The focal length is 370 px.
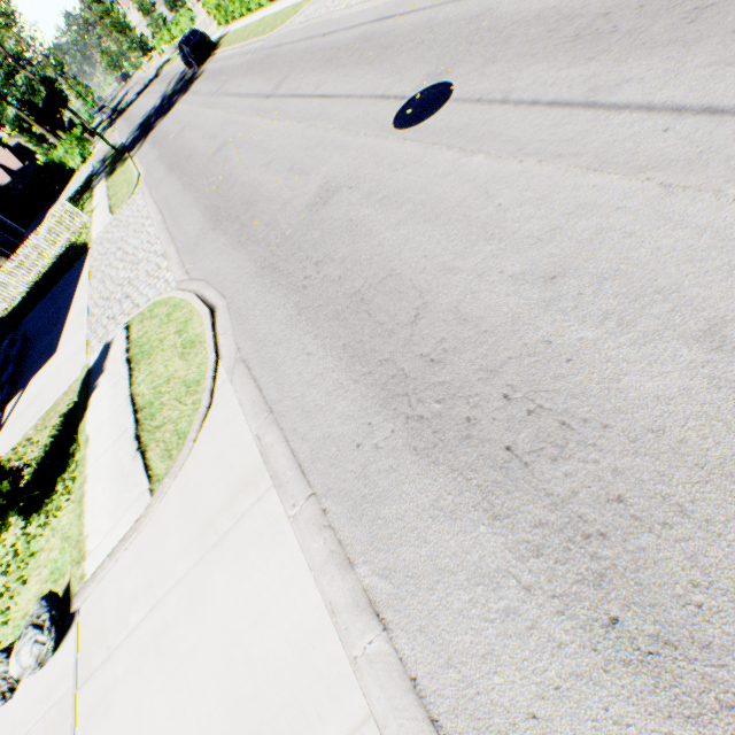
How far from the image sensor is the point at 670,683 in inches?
76.3

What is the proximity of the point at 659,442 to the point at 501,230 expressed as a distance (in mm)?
2619

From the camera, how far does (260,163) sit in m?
9.34

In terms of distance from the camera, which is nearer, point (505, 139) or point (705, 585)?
point (705, 585)

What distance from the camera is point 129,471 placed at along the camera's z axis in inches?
219

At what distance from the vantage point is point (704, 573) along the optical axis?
2059 millimetres

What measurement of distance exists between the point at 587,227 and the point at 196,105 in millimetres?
22483

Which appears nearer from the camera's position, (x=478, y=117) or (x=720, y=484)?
(x=720, y=484)

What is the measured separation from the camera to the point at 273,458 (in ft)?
13.7

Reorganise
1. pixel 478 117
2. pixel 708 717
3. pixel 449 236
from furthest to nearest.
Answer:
1. pixel 478 117
2. pixel 449 236
3. pixel 708 717

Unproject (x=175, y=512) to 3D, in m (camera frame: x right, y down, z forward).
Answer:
(-2.41, 1.82, 4.61)

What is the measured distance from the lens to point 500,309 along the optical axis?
3.57m

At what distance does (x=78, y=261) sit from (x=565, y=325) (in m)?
19.5

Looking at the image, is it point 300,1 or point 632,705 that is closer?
point 632,705

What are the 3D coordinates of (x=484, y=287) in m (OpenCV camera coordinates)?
(1.21, -0.83, 3.80)

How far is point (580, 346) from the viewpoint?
300cm

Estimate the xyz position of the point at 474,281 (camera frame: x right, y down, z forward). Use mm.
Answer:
(1140, -908, 3900)

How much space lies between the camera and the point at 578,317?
3129 millimetres

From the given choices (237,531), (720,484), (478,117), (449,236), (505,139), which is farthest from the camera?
(478,117)

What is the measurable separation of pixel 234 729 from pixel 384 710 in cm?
138

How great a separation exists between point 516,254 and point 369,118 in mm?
5284

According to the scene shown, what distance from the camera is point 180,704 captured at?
3312 mm

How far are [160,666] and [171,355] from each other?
4623 millimetres
